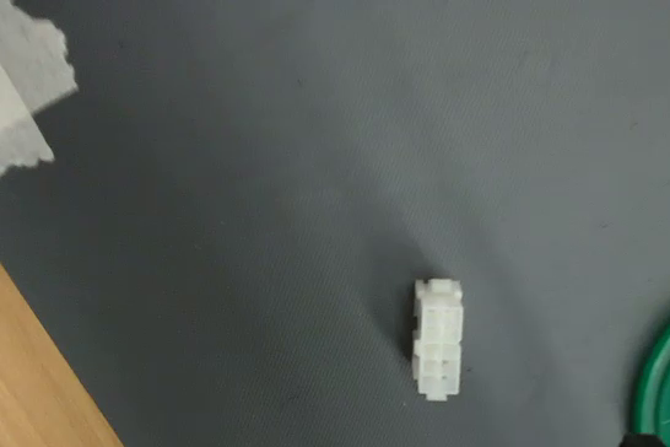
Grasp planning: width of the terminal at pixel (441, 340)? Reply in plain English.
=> 12 mm or so.
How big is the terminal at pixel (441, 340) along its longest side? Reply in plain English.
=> About 29 mm, I think.
